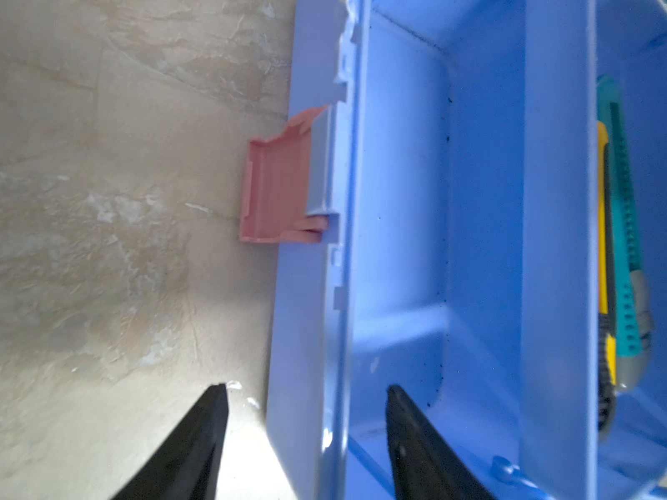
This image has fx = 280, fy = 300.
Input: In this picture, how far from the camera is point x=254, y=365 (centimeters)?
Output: about 14.7 centimeters
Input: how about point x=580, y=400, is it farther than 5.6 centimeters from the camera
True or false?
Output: true
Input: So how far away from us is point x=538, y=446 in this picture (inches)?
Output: about 4.6 inches
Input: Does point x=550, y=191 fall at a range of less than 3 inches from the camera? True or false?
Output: false
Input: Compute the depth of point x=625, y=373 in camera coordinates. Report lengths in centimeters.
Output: about 17.1 centimeters
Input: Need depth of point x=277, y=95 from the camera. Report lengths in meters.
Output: about 0.154 meters
